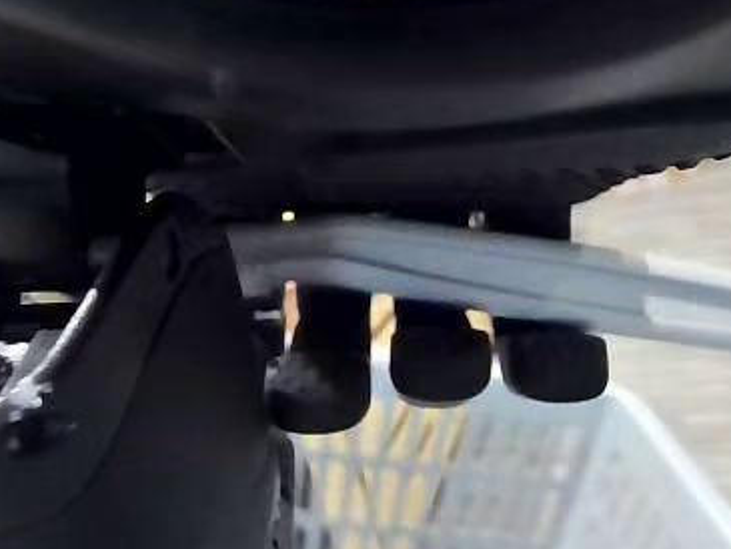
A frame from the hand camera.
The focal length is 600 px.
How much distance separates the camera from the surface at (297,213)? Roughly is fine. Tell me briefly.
Roughly 0.09 m.

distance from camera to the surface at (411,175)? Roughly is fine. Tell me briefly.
Depth: 0.07 m.

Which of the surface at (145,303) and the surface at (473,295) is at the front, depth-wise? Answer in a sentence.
It looks like the surface at (145,303) is nearer.

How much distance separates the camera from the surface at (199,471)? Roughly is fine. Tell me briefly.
Close to 0.07 m.

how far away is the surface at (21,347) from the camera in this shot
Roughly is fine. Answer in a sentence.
I'd say 0.06 m.

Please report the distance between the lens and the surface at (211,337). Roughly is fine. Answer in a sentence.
That's 0.08 m.

